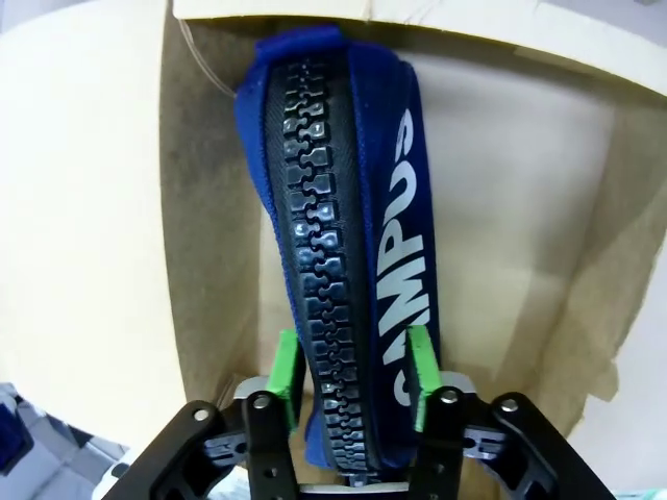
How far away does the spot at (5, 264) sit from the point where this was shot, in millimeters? Around 161 mm.
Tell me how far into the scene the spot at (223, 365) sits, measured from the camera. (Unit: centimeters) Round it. About 21 cm.
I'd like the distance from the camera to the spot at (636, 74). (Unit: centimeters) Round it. Looks like 7 cm.
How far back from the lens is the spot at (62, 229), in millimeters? I'd say 146 mm.
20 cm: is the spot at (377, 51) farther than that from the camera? no
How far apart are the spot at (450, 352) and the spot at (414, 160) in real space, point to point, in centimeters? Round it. About 12 cm apart.
